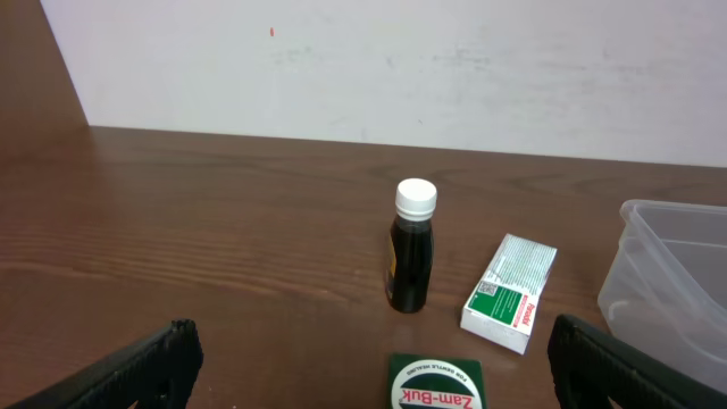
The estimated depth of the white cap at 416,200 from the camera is 26 cm.
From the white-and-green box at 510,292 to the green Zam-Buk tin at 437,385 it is 10 cm.
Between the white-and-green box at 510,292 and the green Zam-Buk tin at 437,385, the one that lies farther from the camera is the white-and-green box.
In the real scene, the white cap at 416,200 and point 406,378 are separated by 12 cm, point to point.
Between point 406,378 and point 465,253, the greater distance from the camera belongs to point 465,253.
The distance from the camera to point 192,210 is 44 cm.
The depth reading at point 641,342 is 28 cm.
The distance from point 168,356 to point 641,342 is 33 cm.
